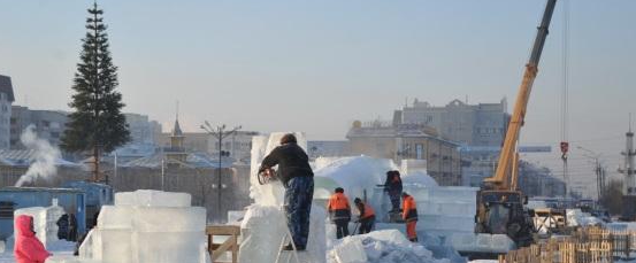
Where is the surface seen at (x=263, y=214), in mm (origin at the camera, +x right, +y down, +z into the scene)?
(-536, 822, 11178)

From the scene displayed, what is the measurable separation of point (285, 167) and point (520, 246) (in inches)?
789

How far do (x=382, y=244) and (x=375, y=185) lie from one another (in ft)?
33.4

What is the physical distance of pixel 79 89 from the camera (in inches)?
2582

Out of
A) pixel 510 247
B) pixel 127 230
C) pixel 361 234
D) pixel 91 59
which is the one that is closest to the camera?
pixel 127 230

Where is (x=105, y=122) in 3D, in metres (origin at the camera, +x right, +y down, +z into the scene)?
(-12.39, -0.54, 65.49)

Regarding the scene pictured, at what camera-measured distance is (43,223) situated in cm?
3433

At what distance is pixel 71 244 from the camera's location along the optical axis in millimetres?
35933

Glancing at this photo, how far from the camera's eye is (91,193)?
4938 cm

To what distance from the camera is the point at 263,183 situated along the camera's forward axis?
11934 mm

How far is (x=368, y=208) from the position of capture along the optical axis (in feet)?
84.0

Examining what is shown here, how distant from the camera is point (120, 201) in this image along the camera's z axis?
1245cm

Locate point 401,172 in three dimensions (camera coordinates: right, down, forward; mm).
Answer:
(2752, 1357, 36975)

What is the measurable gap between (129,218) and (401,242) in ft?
35.4

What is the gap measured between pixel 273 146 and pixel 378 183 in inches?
683

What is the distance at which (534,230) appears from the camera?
3462cm

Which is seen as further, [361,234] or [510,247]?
[510,247]

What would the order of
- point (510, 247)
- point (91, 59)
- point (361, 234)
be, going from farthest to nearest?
point (91, 59) > point (510, 247) > point (361, 234)

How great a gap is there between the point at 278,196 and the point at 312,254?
940mm

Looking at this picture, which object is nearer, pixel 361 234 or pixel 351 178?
pixel 361 234

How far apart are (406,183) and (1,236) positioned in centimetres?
1649

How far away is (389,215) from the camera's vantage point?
28.2 m

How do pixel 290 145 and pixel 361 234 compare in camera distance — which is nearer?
pixel 290 145
